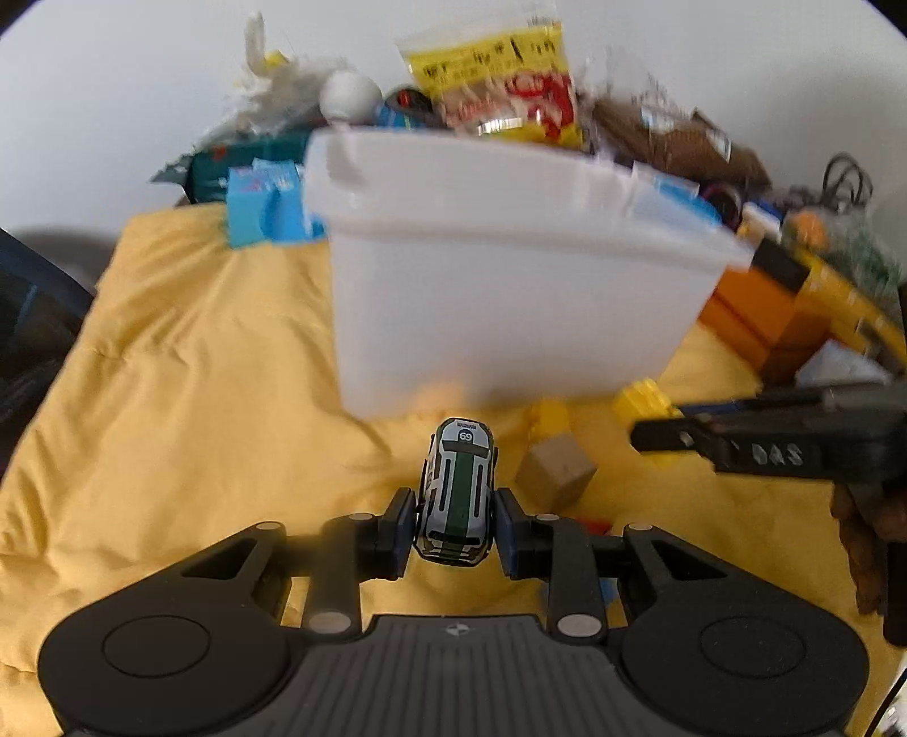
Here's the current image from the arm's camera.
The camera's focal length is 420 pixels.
Hey, could you tell me where the small toy car sits relative to the gripper camera? Give me x, y, z in centimetres, with the axes defined as x right, y down, z forward. (0.2, 2.8, 13.2)
Roughly where is the white ball relative to the camera, in centimetres? Use x right, y down, z forward for the axes and give x, y, z. (-14.5, -43.0, 46.2)
